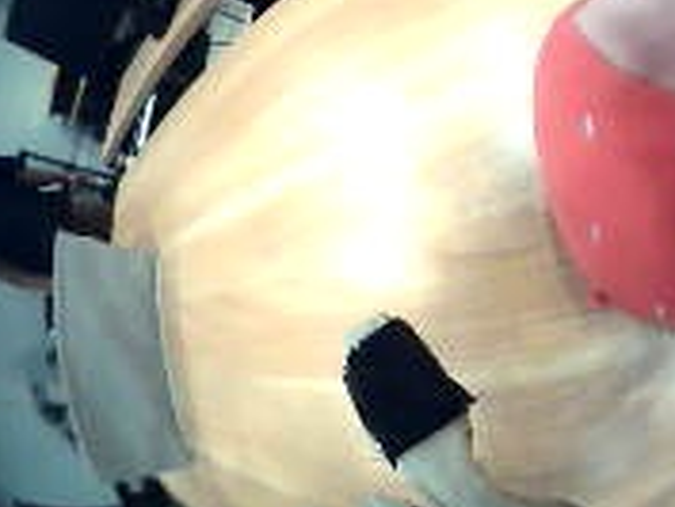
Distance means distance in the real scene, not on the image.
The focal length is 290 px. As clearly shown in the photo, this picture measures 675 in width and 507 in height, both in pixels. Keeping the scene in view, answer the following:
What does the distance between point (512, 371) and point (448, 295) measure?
0.176 ft

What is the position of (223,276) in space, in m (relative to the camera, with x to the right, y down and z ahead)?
(-0.117, 0.027, 0.299)

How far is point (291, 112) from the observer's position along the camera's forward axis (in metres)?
0.244

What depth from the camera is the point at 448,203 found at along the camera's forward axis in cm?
15.2

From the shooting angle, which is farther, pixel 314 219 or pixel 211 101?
pixel 211 101

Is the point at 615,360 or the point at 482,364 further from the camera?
the point at 482,364

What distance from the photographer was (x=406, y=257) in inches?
6.66

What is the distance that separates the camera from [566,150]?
5.8 centimetres

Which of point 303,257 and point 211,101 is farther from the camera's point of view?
point 211,101

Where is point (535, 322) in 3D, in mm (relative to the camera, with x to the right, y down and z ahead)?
(94, 39, 123)

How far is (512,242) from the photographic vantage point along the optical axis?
0.425 feet

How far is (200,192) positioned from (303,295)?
0.219m

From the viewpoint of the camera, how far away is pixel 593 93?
4.3cm

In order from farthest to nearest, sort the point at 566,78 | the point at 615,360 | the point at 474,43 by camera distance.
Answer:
the point at 474,43 → the point at 615,360 → the point at 566,78

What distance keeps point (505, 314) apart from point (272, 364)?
18.8cm

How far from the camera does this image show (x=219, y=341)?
0.303 meters

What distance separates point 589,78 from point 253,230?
264 millimetres

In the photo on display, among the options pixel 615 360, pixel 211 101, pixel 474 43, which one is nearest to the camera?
pixel 615 360

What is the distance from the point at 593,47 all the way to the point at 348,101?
18.5 cm

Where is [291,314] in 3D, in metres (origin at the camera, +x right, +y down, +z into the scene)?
(-0.036, 0.048, 0.231)

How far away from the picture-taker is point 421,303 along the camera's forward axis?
0.534ft

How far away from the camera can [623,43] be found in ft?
0.103

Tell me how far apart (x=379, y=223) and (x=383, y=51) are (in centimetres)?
13.4
